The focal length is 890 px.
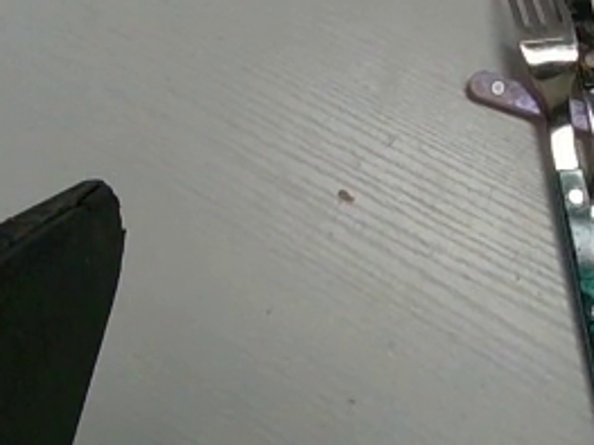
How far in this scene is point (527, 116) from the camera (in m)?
0.37

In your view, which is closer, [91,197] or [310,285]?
[91,197]

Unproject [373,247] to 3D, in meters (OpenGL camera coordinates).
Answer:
(0.031, -0.009, -0.360)

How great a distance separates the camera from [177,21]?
0.37 m

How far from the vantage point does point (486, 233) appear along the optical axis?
1.181 ft

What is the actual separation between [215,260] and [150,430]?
0.07 m

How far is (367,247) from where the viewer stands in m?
0.36

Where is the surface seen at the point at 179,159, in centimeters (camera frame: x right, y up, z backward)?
(-4.7, 2.6, -36.5)

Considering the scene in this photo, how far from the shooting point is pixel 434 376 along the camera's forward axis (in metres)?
0.35

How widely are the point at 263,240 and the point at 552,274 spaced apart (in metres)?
0.12

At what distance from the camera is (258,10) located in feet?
1.22

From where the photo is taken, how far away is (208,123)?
36.6 centimetres

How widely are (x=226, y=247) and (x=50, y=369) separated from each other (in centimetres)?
23.3

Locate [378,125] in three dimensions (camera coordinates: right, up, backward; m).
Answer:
(0.034, 0.040, -0.366)

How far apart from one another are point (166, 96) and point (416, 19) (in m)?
0.11

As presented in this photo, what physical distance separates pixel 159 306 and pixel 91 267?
8.56 inches

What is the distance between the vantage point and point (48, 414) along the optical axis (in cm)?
12.8

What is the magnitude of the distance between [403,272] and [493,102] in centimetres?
8.0

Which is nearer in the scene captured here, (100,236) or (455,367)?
(100,236)

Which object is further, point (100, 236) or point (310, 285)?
point (310, 285)

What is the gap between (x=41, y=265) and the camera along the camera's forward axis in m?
0.12
